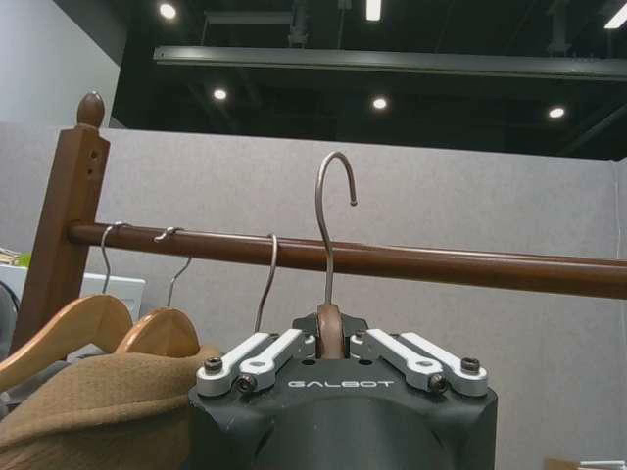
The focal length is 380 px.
From the lens, pixel (98, 153) is about 398mm away.
